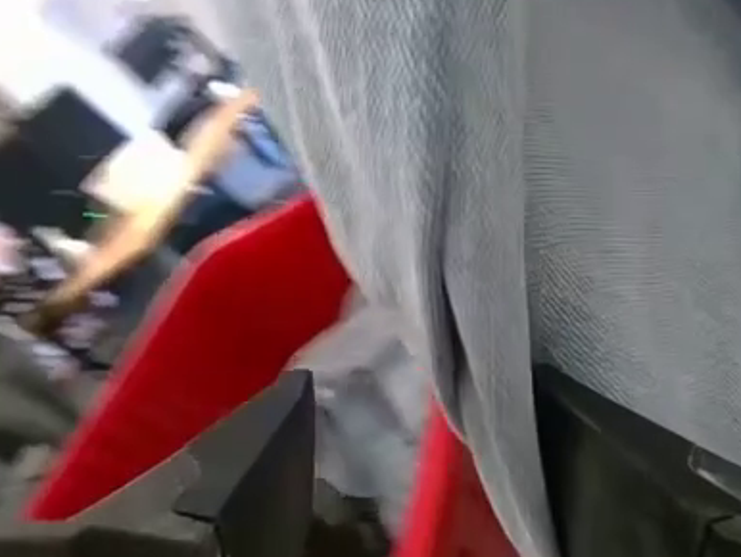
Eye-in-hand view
[request] State the distance between the gripper fingertips and the cloth at <567, 152>. In centimeters, please.
[reply] 5.1 cm
